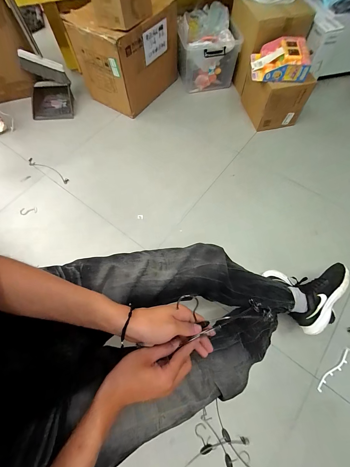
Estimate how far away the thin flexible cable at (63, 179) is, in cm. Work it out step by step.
Edge pixels: (28, 159), (69, 181)
Physical span ≈ 26.3 cm
Span in the image = √((69 − 28)² + (181 − 159)²) = 47 px
Focal length ≈ 220 px
Depth = focal length × physical span ÷ span in the image = 220 × 26.3 ÷ 47 = 123.1 cm
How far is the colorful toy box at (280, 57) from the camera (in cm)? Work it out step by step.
Edge pixels: (250, 60), (310, 60)
Physical span ≈ 31.6 cm
Span in the image = 310 − 250 = 60 px
Depth = focal length × physical span ÷ span in the image = 220 × 31.6 ÷ 60 = 115.9 cm
